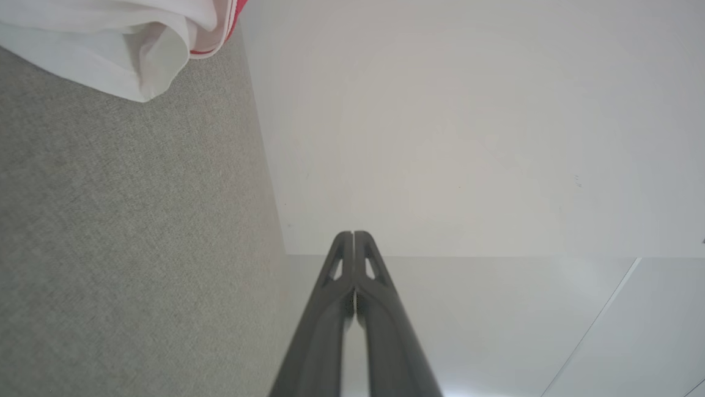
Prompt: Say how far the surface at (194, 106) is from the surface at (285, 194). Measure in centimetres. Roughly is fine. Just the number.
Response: 50

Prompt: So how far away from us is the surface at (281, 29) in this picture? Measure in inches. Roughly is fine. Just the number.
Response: 20

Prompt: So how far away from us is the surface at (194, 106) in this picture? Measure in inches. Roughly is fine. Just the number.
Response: 9

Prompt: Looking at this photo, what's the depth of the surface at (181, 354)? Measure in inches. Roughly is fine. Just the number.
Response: 9

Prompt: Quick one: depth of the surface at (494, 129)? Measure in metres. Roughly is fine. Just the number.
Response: 0.57

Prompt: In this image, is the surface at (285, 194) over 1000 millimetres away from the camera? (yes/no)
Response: No

